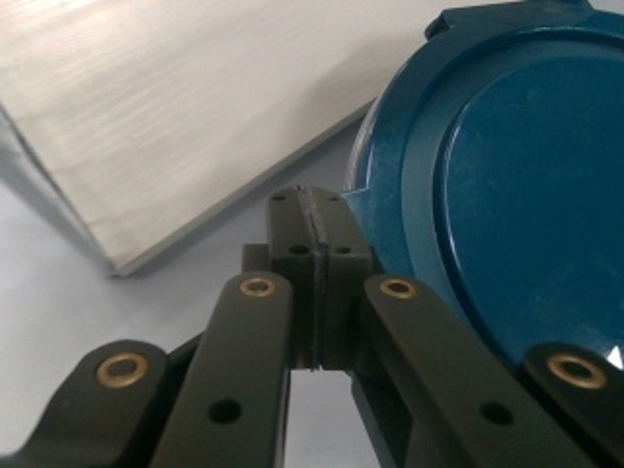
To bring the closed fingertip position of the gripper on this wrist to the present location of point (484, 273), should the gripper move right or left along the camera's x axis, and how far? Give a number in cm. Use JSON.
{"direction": "right", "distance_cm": 4.1}

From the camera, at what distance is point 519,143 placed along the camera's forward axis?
121 millimetres

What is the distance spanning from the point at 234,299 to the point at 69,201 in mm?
100

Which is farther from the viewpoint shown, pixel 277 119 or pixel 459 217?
pixel 277 119

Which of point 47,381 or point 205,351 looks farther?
point 47,381

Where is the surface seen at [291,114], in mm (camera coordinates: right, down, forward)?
(-8, -47, 168)

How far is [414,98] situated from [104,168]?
0.107 m

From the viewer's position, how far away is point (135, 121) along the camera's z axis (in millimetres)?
154

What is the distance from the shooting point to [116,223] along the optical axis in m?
0.141

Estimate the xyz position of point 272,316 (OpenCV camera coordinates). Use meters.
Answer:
(-0.007, 0.014, 0.070)

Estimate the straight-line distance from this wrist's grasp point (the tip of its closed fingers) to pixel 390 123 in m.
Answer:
0.038

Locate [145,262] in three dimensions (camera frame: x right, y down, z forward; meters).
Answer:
(-0.059, 0.010, 0.145)

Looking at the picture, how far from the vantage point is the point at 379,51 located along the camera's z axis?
0.186 meters

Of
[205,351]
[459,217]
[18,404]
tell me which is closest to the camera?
[205,351]

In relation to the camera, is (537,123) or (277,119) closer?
(537,123)

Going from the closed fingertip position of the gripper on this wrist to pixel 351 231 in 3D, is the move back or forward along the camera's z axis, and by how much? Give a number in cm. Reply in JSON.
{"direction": "back", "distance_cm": 1.9}

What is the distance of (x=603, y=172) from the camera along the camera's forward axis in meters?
0.124

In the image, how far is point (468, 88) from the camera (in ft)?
0.415

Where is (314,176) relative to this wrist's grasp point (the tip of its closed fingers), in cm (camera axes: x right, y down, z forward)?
(0.1, -2.6, 6.4)

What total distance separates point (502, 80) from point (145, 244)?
12.3 cm

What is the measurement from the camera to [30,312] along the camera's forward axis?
13.8 cm

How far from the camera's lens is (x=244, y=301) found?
73 millimetres

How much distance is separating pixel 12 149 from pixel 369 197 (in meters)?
0.142

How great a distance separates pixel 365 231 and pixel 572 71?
0.292 ft

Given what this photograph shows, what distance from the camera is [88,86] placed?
15.4cm

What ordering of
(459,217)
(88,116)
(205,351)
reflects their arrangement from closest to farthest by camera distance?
(205,351) < (459,217) < (88,116)
